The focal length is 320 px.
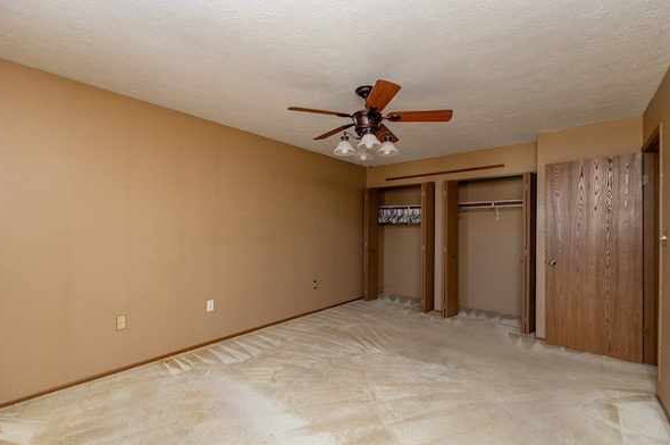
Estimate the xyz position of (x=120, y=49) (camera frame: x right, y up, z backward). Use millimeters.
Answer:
(-1406, 1136, -2083)

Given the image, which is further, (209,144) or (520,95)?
(209,144)

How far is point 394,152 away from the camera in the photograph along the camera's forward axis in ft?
8.34

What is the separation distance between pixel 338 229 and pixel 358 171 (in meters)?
1.15

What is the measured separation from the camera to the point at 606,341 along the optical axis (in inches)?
128

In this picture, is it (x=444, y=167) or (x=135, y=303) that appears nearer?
(x=135, y=303)

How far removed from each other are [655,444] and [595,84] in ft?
8.16

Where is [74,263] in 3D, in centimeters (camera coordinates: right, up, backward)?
(-211, -33, -255)

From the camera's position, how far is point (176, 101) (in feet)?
9.64

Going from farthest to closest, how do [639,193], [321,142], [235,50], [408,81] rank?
[321,142]
[639,193]
[408,81]
[235,50]

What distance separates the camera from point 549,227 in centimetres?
365

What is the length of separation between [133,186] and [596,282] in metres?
4.65

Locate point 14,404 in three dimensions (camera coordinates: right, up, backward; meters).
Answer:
(-2.28, -1.30, -2.24)

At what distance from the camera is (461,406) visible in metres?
2.30

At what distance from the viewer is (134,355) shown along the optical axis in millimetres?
2873

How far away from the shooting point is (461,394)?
2.47 meters

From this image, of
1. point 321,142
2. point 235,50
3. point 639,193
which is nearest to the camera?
point 235,50

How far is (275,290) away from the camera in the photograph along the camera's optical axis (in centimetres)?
417

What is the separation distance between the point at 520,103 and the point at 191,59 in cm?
278

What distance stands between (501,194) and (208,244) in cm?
408

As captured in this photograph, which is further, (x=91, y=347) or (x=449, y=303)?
(x=449, y=303)

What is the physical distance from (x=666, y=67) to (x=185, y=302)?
4.39m

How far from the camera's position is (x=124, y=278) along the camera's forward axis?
2830 mm
